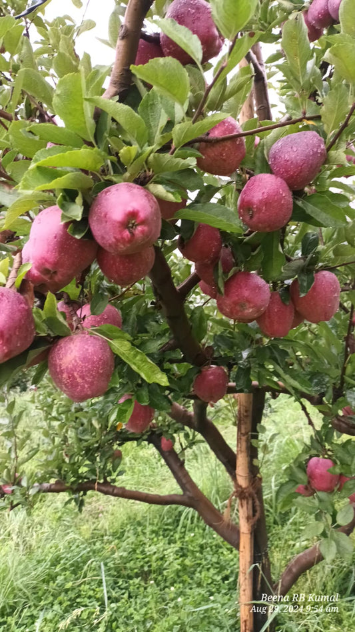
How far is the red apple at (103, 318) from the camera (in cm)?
60.7
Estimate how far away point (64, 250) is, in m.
0.433
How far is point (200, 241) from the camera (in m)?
0.583
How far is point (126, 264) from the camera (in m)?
0.456
